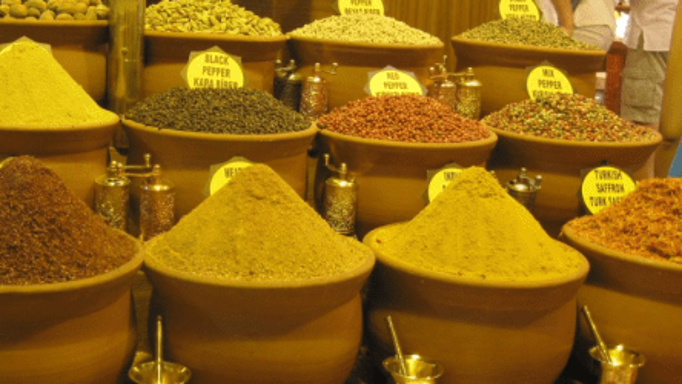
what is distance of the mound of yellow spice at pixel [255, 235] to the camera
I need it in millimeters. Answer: 1818mm
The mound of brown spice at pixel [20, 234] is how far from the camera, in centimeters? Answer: 173.2cm
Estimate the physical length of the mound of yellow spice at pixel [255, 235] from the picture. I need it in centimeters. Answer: 28.3cm
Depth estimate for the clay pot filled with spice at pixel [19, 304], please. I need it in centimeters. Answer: 169.3cm
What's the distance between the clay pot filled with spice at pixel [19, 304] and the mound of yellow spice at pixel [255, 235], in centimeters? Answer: 32.2cm
